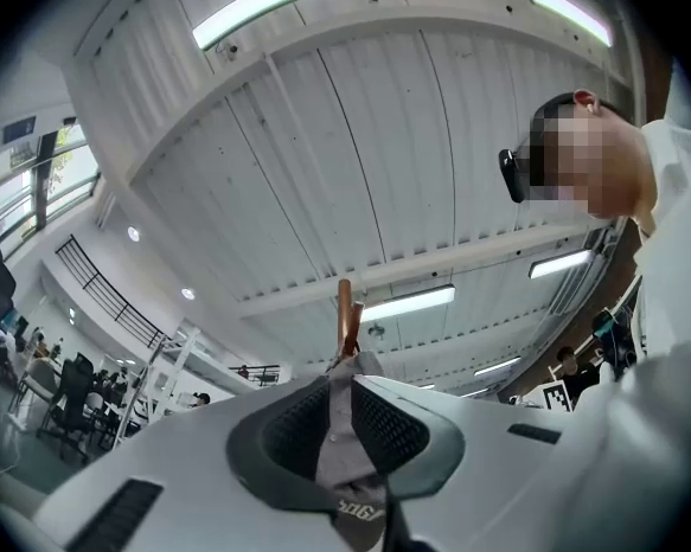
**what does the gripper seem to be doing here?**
holding a grey item with brown rods

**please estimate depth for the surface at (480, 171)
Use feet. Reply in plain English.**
Depth: 4 ft.

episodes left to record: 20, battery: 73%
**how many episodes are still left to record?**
There are 20 episodes left to record.

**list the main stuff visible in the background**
ceiling lights, windows, black railing, chairs, people

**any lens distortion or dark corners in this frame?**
Yes, it's a strong fisheye view with dark corners.

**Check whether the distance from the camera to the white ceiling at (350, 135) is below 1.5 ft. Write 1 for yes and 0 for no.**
0

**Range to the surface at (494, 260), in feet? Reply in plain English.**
6 ft, roughly.

